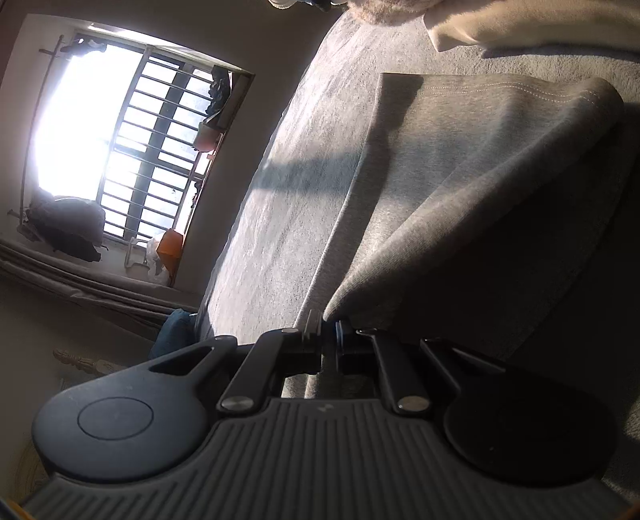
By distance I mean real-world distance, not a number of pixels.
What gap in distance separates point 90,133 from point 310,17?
198.0 cm

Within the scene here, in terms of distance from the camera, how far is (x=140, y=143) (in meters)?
1.95

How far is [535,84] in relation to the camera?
13.4cm

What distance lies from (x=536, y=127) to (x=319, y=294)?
23.2 cm

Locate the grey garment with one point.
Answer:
(459,159)

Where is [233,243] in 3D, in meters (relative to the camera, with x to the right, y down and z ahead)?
(-0.283, -0.018, 0.885)

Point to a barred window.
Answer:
[132,147]

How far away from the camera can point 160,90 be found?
1800 mm

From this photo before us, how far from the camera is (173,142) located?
2.04 m

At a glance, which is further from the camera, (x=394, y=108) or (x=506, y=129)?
(x=394, y=108)

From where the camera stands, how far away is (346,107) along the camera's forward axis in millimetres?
416

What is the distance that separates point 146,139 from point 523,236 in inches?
99.67

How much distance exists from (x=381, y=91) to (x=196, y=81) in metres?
2.22

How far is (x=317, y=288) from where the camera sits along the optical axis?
0.29m

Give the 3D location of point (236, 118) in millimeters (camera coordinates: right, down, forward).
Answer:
(-473, -691, 1430)

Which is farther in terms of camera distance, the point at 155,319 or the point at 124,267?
the point at 124,267

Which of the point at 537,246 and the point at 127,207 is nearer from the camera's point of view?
the point at 537,246

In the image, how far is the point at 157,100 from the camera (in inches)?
72.06

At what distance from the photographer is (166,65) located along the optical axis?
1.73 m
